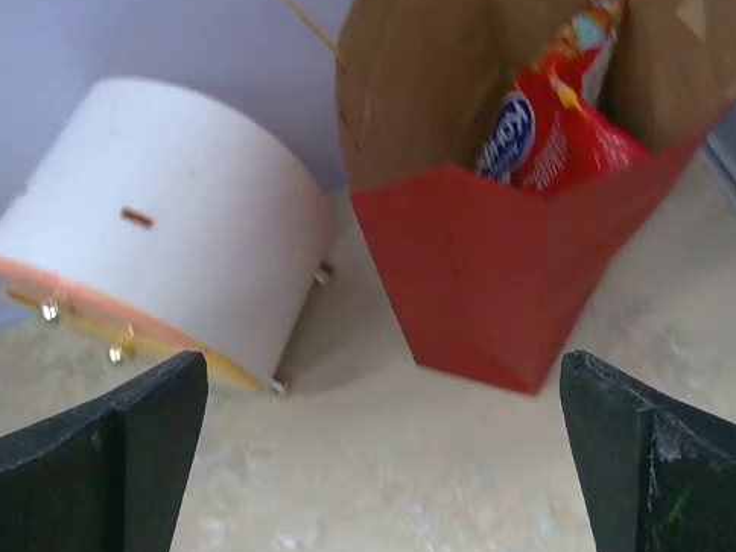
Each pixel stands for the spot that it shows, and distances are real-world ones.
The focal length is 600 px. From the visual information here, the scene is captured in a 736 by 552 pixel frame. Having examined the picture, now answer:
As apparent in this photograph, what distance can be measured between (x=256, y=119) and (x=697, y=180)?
1.405ft

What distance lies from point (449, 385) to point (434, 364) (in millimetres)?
27

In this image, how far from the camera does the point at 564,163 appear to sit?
0.418m

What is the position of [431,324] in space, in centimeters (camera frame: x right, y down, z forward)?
(4.8, 3.7, 44.8)

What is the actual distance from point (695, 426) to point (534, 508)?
16.54 inches

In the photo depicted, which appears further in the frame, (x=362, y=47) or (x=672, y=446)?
(x=362, y=47)

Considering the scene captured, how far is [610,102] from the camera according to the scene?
0.512 meters

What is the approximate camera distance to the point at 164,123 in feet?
1.421

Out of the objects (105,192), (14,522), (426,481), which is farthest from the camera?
(426,481)

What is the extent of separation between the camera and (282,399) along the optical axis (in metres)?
0.580

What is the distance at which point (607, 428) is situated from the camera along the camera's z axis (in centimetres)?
11.8

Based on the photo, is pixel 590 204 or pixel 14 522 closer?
pixel 14 522

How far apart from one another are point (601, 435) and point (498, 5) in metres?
0.499

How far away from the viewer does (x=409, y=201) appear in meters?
0.327

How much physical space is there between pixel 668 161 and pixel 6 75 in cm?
49.9

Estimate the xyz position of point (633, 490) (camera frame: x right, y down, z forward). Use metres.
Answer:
(0.049, 0.039, 0.106)

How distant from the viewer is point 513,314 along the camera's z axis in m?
0.395

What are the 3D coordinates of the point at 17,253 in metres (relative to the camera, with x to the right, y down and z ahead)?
(-0.232, -0.015, 0.400)

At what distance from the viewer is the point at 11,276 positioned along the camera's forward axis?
1.347ft

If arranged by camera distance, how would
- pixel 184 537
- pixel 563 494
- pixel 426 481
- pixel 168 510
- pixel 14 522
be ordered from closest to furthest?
pixel 14 522, pixel 168 510, pixel 563 494, pixel 426 481, pixel 184 537

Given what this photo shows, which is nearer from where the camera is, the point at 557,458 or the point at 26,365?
the point at 557,458

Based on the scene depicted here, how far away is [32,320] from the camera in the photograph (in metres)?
0.722

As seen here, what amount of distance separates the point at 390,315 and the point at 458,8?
0.282m
